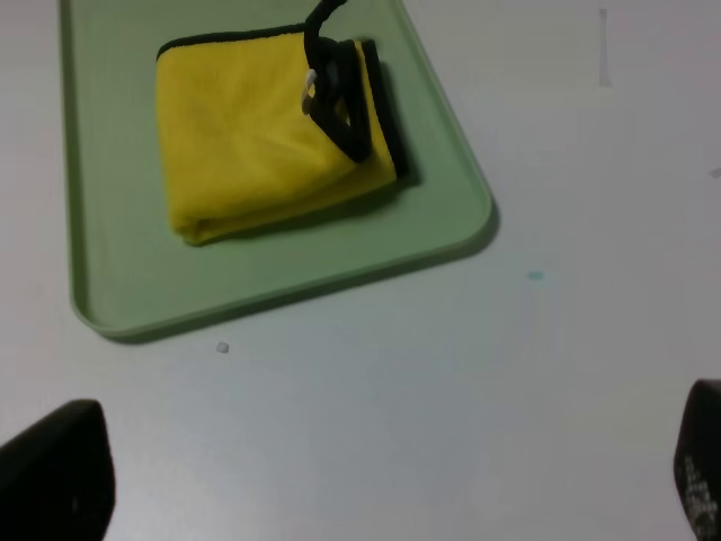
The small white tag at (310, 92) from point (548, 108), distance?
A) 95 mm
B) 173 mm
B)
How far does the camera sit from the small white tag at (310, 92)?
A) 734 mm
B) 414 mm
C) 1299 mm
B)
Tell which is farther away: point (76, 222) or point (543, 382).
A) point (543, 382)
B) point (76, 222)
B)
